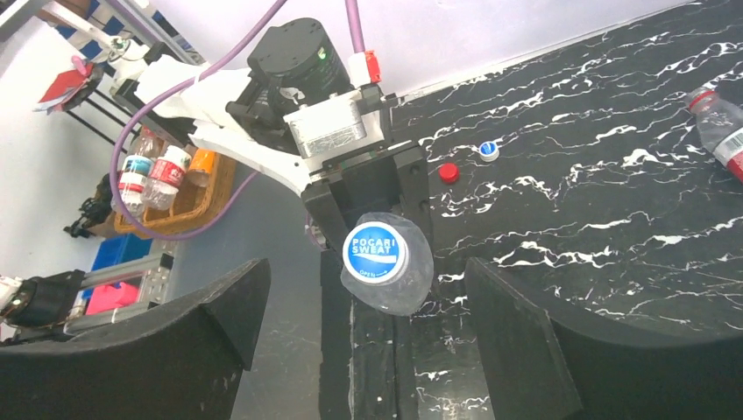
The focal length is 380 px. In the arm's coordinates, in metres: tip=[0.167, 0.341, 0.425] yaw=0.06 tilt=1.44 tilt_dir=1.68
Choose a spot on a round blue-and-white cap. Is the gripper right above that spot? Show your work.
Round blue-and-white cap: pixel (375, 247)
Where the gripper would land: (492, 387)
Error right in the image: about -0.005 m
Error up in the image: about 0.018 m
Image right, in the arm's axes = (cos(yaw), sin(yaw)) = (cos(0.06), sin(0.06)) = (0.998, 0.060)
Image up, in the arm's axes = (-sin(yaw), cos(yaw)) = (-0.060, 0.998)
Move = error right * image right + error up * image up = -0.005 * (0.998, 0.060) + 0.018 * (-0.060, 0.998) = (-0.006, 0.018) m
Target = tip + move = (0.167, 0.341) + (-0.006, 0.018) = (0.161, 0.359) m
Distance to move = sqrt((-0.006)^2 + 0.018^2) = 0.019 m
Lined up (within 0.02 m)? 0.019 < 0.02, so yes
